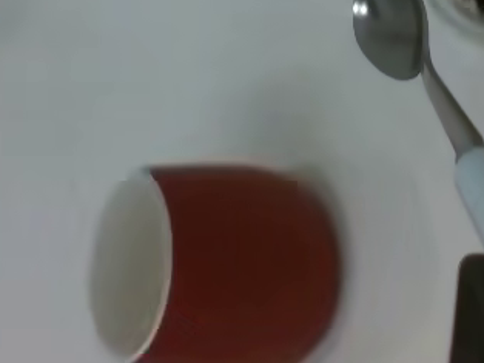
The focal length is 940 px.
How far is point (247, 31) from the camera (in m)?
0.501
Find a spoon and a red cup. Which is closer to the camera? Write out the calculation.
Spoon: at (399, 50), depth ≈ 20.5 cm
Red cup: at (215, 281), depth ≈ 36.9 cm
Compare the depths: 20.5 < 36.9
Closer: spoon
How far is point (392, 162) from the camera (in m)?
0.392
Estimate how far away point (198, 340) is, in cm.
37.1
